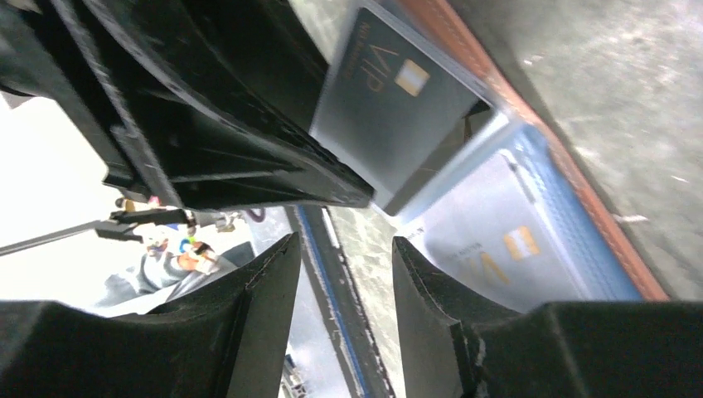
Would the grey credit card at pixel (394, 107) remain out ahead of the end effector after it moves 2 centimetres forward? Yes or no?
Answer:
Yes
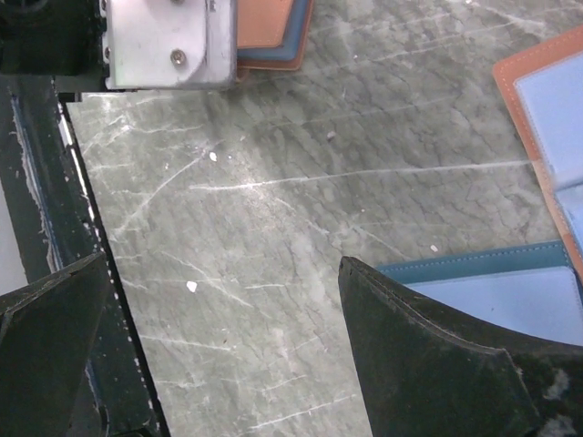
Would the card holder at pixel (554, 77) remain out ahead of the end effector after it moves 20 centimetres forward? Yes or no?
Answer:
No
